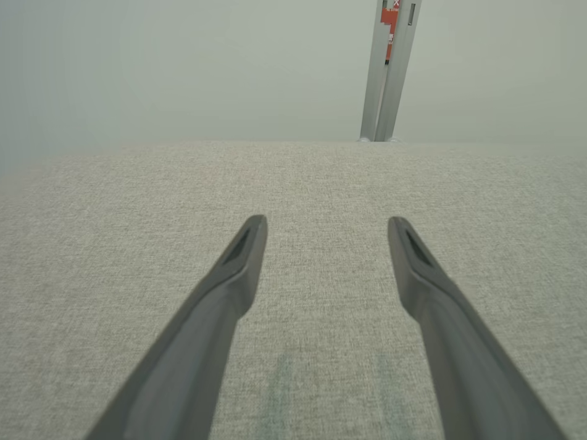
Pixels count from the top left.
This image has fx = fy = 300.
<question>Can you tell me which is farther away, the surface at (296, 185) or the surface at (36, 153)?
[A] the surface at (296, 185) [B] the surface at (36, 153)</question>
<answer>B</answer>
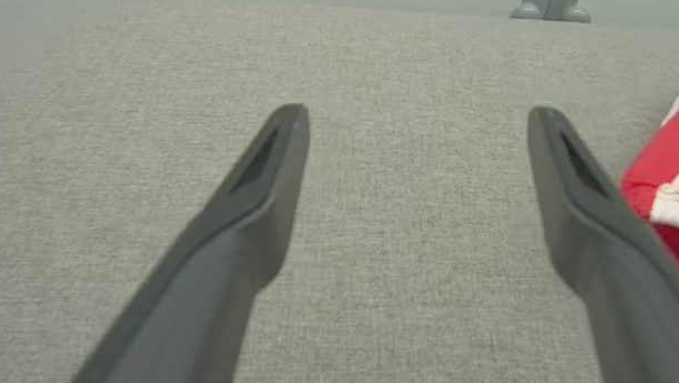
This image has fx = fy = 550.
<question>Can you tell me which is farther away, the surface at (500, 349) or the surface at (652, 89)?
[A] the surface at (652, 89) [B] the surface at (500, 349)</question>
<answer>A</answer>
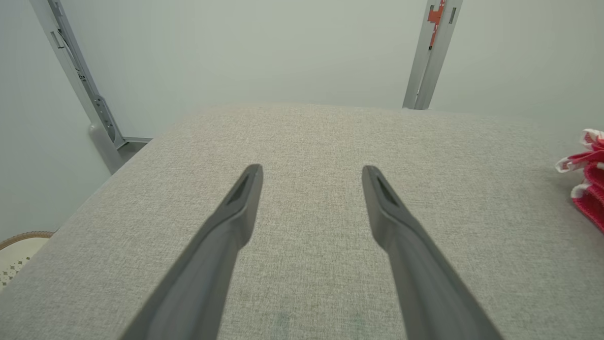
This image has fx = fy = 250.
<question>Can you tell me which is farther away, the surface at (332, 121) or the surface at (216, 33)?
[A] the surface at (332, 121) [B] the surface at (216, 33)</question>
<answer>B</answer>
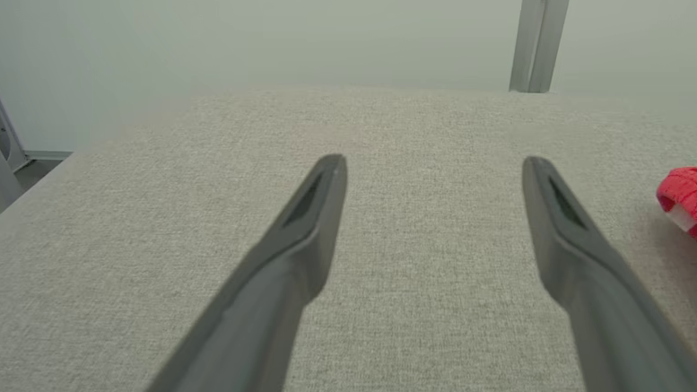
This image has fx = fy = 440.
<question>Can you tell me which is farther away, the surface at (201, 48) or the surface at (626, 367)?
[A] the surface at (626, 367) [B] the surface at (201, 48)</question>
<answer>B</answer>
